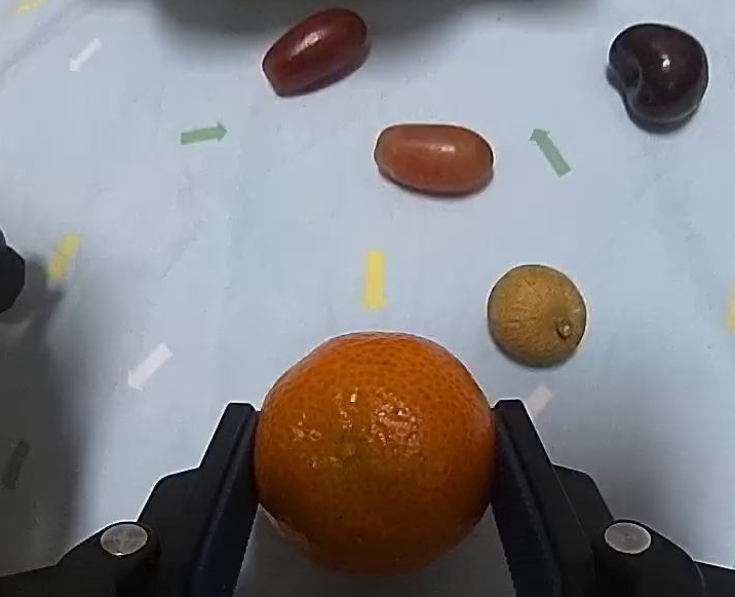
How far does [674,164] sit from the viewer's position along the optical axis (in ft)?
0.526

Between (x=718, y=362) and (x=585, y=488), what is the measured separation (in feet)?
0.265

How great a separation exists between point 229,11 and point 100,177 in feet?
0.237

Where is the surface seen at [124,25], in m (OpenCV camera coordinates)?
(-0.089, -0.098, 0.203)

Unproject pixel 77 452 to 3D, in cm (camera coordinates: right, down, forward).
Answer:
(-7.9, 4.3, 15.7)

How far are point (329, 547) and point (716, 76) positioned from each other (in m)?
0.172

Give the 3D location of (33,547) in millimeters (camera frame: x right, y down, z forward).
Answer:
(-92, 70, 149)

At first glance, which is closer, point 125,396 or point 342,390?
point 342,390

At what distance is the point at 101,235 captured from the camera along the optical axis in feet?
0.582

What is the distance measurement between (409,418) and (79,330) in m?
0.112

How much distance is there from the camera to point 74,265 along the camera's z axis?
0.175 metres

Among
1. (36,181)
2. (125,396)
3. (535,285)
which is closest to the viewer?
(535,285)

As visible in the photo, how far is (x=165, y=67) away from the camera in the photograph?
195 millimetres

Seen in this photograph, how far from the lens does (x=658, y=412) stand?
0.141 m

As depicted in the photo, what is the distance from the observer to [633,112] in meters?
0.165

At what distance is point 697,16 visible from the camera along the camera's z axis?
0.174 metres

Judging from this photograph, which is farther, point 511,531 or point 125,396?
point 125,396

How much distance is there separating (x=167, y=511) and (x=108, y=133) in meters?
0.146

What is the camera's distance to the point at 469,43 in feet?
0.597

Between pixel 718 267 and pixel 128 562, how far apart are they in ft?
0.496

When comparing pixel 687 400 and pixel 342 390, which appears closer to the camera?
pixel 342 390

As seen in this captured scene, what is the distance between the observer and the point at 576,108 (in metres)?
0.170

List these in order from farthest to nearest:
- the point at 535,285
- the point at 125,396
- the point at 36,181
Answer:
the point at 36,181 → the point at 125,396 → the point at 535,285
